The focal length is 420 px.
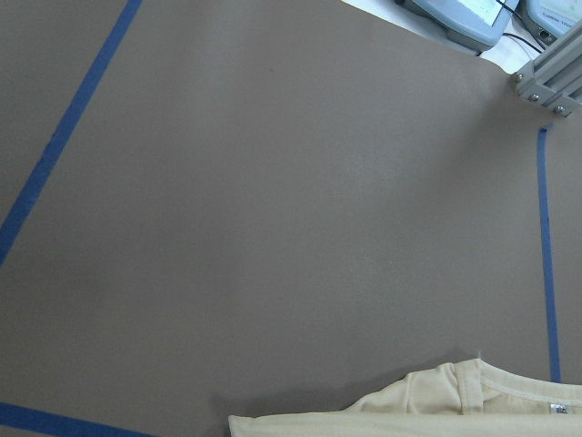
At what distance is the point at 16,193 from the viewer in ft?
0.844

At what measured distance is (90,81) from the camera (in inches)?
11.79

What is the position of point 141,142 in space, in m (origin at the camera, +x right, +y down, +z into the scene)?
(-0.104, -0.055, 0.295)

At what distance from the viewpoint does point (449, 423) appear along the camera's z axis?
11.10 inches

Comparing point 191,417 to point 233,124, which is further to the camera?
point 233,124

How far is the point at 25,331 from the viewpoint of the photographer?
233 millimetres

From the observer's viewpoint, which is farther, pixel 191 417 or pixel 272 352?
pixel 272 352

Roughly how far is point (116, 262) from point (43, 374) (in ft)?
0.234

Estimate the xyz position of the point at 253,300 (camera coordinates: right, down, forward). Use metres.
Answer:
(-0.025, 0.052, 0.278)

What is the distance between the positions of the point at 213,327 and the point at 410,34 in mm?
346

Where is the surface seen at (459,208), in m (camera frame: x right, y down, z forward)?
(0.144, -0.010, 0.362)

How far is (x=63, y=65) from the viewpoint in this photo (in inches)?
11.71

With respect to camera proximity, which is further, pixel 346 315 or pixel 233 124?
pixel 233 124

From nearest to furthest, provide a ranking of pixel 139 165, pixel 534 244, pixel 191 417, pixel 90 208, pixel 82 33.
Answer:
pixel 191 417 → pixel 90 208 → pixel 139 165 → pixel 82 33 → pixel 534 244

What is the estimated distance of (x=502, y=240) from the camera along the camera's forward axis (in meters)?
0.363

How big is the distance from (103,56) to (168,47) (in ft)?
0.161

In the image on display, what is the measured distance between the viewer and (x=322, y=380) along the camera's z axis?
272mm

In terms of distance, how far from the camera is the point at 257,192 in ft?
1.011

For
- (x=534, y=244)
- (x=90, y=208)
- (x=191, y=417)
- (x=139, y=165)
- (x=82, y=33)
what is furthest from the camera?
(x=534, y=244)

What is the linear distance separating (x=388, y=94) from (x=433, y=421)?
27.0cm

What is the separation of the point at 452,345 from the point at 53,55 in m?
0.354

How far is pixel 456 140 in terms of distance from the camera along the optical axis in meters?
0.390

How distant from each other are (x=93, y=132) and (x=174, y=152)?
0.054 m
